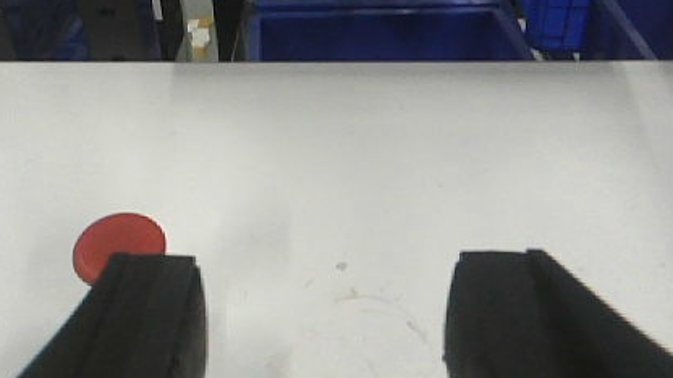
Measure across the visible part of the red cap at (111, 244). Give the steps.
Physical span ≈ 3.6 cm
Endpoints: (73, 261), (157, 224)
Apparent span = √((157 - 73)² + (261 - 224)²) = 92 px
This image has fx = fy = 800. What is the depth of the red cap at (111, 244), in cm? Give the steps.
Distance from the camera = focal length × physical span / apparent span = 800 × 3.6 / 92 = 31.3 cm
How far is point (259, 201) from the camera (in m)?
0.449
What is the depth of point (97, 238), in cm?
33.7
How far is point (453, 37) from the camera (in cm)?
112.4
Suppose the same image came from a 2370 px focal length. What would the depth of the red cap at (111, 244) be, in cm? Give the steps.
Distance from the camera = focal length × physical span / apparent span = 2370 × 3.6 / 92 = 92.7 cm
